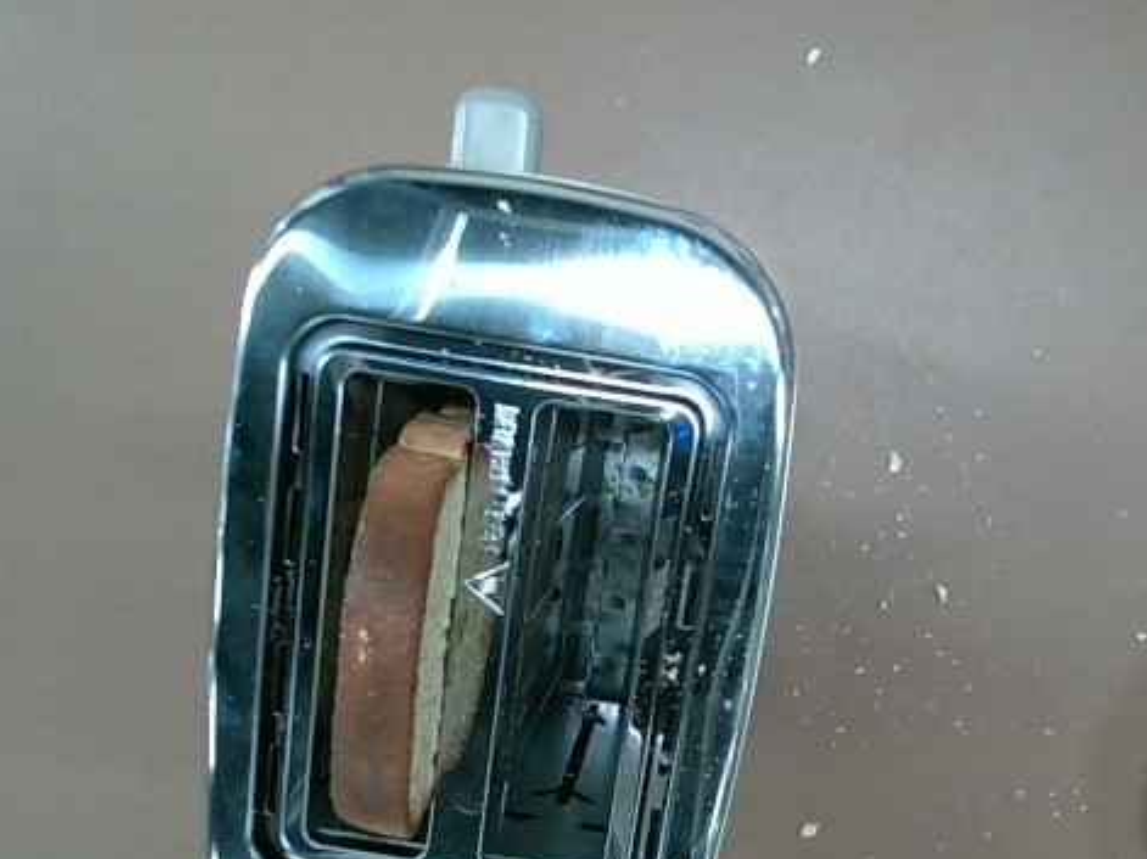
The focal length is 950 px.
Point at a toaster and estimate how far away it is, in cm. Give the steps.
Position in the image: (600, 332)
Endpoints: (220, 520), (771, 591)
Size in pixels = √((771 - 220)² + (591 - 520)²) = 556 px
Real size ≈ 15.2 cm
Depth = focal length × real size / size in pixels = 950 × 15.2 / 556 = 26.0 cm
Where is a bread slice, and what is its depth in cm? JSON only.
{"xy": [400, 587], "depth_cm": 21.5}
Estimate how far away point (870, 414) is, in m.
0.429
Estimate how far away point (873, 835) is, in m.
0.469
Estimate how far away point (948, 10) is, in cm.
39.5
